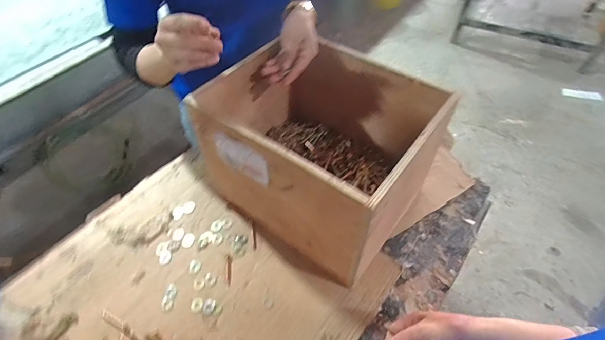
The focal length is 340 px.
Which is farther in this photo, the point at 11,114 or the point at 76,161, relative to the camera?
the point at 76,161

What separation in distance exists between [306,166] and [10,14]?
198.9cm

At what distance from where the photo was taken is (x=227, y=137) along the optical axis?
19.42 inches

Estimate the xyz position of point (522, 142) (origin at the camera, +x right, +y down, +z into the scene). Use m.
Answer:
(1.271, -0.159, 1.987)

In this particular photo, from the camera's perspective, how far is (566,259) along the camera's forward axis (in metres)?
1.52

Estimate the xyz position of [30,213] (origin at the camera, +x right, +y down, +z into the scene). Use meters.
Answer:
(-1.312, 0.212, 1.657)

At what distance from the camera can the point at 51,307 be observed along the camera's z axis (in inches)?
21.92

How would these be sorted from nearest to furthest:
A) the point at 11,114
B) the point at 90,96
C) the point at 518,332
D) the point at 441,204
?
the point at 518,332, the point at 441,204, the point at 11,114, the point at 90,96

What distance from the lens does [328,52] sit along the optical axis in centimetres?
60.5

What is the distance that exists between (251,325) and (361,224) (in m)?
0.26

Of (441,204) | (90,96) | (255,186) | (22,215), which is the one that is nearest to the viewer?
(255,186)

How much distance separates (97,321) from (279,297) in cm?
28.5

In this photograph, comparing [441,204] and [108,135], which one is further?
[108,135]

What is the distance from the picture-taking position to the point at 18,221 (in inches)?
63.82

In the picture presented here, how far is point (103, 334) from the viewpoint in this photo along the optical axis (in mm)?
526

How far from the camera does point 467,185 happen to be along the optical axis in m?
0.69

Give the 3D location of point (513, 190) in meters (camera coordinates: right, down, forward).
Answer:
(1.051, 0.101, 1.714)

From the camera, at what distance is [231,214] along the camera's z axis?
659 mm

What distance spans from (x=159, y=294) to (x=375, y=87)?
0.50m

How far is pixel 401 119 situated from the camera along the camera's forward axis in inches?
23.67

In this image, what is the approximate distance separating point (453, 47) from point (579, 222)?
1.41 m

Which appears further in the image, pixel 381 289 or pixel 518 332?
pixel 381 289

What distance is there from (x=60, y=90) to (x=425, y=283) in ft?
4.50
